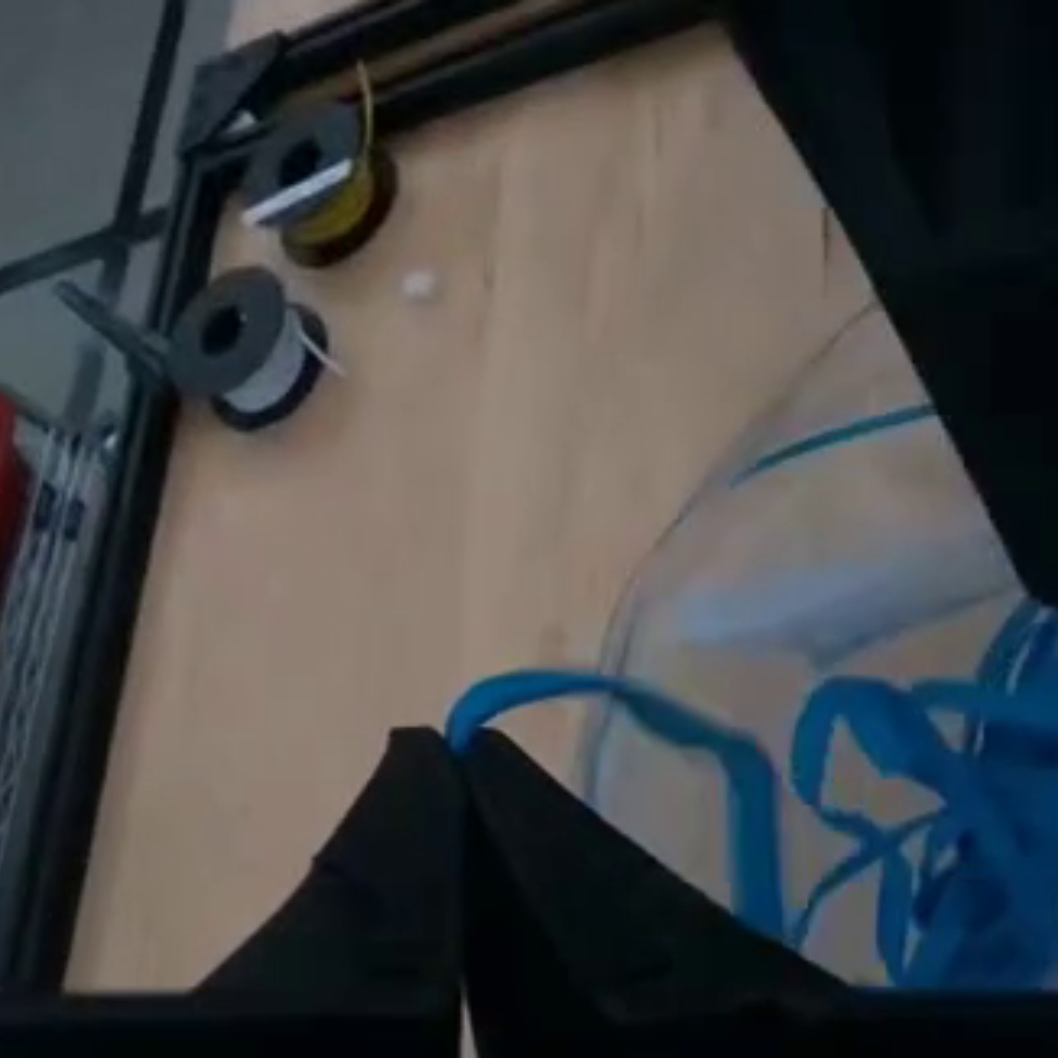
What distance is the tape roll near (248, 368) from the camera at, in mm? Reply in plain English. Measured from the camera, the tape roll near (248, 368) is 459 mm away.
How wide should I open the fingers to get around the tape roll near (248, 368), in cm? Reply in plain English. Edge to edge, the tape roll near (248, 368) spans 7.0 cm.
